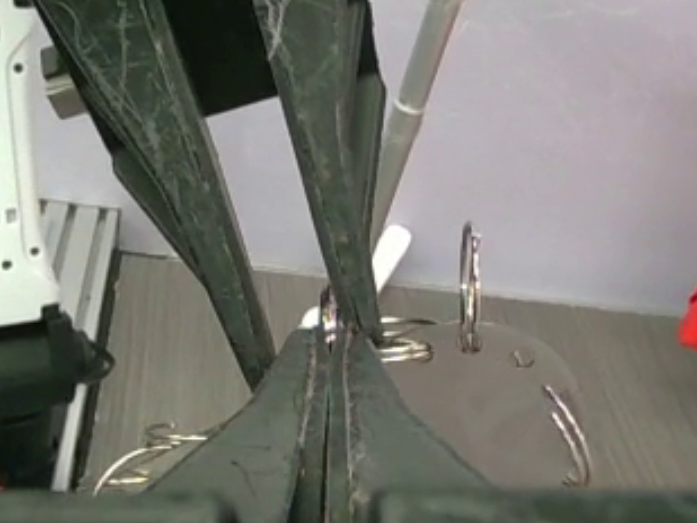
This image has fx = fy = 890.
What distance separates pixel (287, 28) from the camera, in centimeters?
15.4 centimeters
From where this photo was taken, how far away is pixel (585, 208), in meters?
0.924 meters
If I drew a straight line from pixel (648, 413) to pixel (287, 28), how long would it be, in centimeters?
75.7 centimeters
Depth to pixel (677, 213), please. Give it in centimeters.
93.7 centimeters
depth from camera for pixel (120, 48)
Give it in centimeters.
15.3 centimeters
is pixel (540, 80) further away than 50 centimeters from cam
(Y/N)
Y
